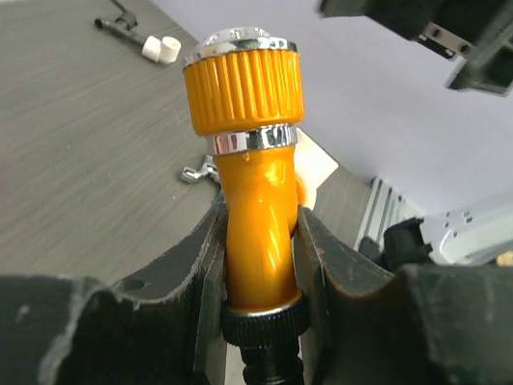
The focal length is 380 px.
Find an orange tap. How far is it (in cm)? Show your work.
Location: (243, 75)
Edges: (235, 29), (281, 305)
Size in pixels = √((281 − 235)² + (305 − 29)²) = 280 px
True size ≈ 8.2 cm
Distance = focal length × true size / size in pixels = 380 × 8.2 / 280 = 11.1 cm
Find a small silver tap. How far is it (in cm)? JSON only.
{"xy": [191, 176], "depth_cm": 55.8}
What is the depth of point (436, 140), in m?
0.777
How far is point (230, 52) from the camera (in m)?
0.109
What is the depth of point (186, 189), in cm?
55.7
